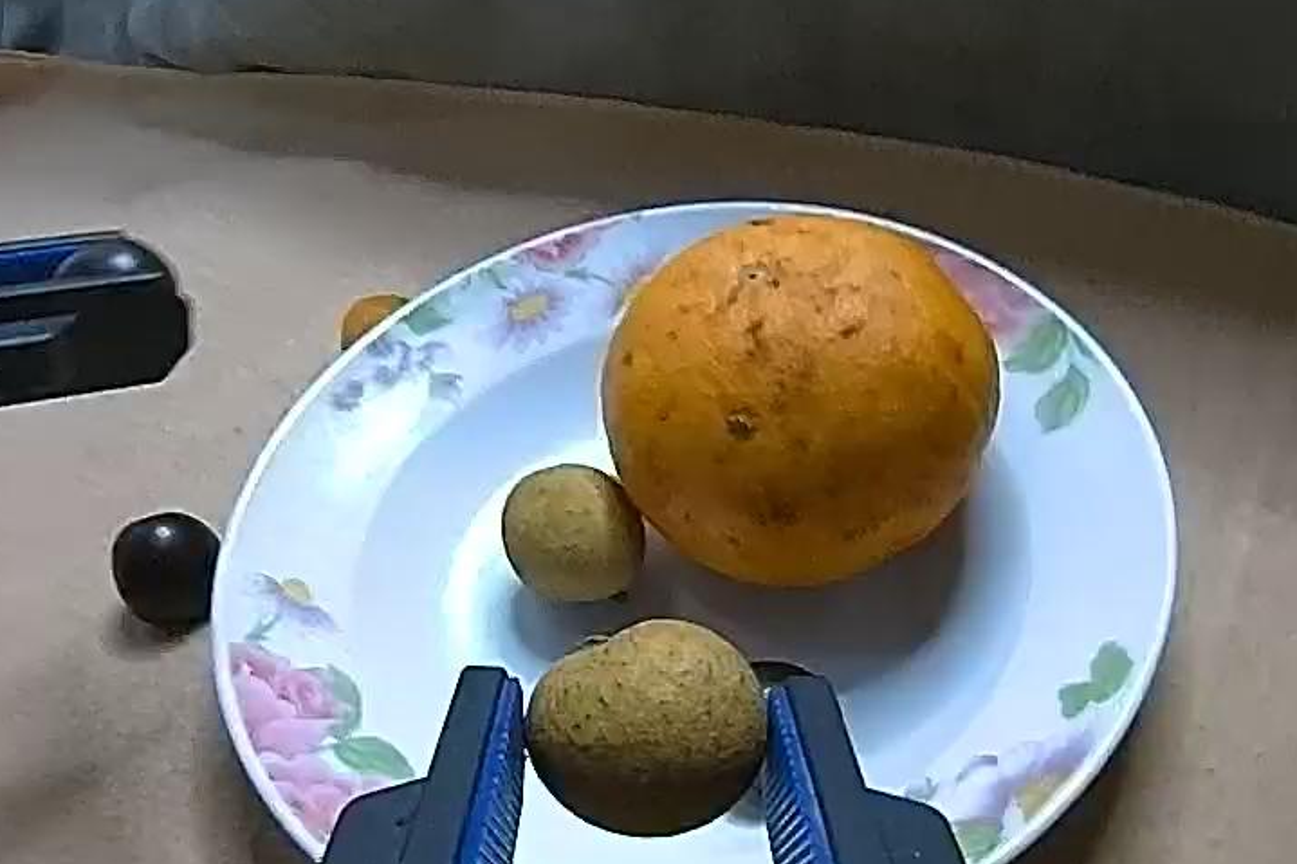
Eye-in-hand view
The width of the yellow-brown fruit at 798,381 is 6.8 centimetres.
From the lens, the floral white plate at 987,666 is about 18.1 centimetres away.
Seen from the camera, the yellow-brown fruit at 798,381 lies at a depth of 17.6 centimetres.
